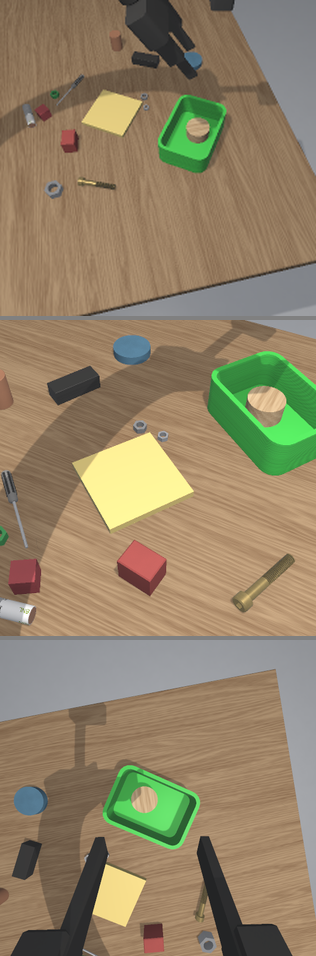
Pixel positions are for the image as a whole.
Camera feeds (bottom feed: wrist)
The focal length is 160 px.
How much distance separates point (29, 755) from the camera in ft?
1.092

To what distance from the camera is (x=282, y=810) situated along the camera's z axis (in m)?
0.357

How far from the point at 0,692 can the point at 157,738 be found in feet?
3.853

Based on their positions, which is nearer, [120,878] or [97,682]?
[120,878]

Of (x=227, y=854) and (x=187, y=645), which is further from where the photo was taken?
(x=187, y=645)

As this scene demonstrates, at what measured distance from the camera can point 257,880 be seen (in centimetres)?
36.2

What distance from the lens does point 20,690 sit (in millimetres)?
936

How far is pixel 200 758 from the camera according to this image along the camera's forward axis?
1.132 feet

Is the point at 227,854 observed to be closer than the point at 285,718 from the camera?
Yes

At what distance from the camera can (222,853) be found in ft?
1.169

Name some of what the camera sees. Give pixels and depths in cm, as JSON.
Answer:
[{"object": "cylinder", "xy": [144, 799], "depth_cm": 31.4}, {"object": "bin", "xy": [158, 822], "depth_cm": 34.5}, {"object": "nut", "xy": [208, 945], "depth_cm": 35.8}, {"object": "block", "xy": [153, 938], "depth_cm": 32.3}, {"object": "bolt", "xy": [201, 906], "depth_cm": 34.6}, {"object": "tile", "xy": [118, 894], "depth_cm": 34.3}]

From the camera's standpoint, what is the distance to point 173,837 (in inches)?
13.43

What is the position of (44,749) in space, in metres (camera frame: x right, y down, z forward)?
(-0.231, -0.099, 0.333)

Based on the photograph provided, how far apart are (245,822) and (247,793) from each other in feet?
0.200

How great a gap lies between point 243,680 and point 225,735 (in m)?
0.120

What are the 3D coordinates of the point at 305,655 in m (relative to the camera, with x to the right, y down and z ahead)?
(0.880, -0.853, 0.982)

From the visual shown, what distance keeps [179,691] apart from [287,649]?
1.176 m

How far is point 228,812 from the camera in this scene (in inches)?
13.89
